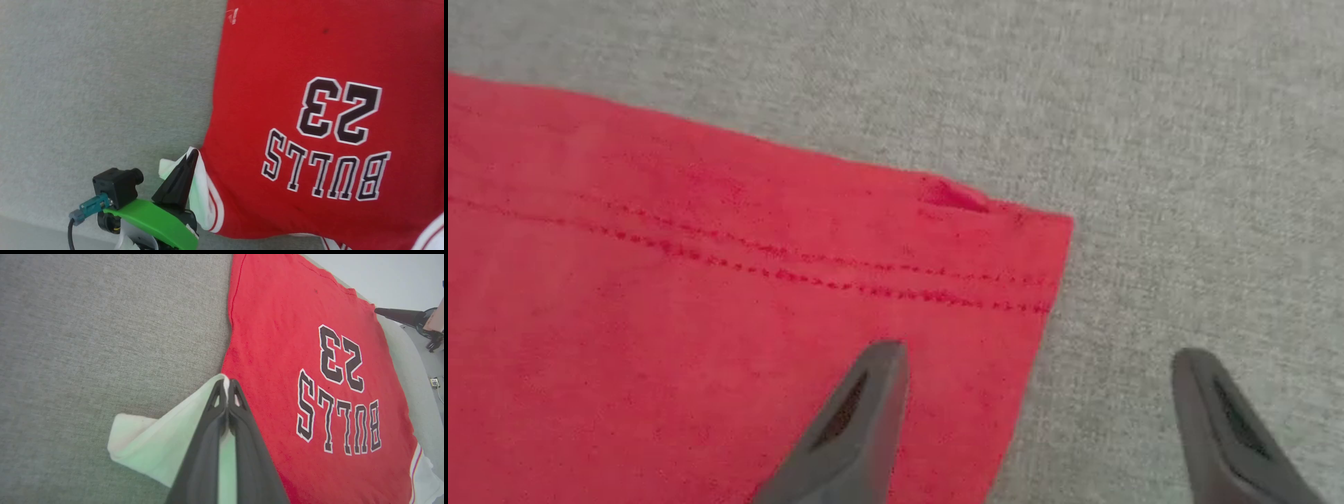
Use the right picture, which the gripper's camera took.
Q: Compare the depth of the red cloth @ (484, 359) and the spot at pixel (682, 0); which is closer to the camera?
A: the red cloth @ (484, 359)
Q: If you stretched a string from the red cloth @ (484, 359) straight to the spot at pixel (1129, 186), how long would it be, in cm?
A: roughly 12.1 centimeters
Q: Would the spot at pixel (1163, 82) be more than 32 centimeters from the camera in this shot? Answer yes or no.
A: no
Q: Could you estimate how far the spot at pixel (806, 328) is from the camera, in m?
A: roughly 0.121 meters
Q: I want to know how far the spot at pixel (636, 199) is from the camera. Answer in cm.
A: roughly 13.5 centimeters
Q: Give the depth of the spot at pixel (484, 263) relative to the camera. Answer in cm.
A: roughly 13.3 centimeters
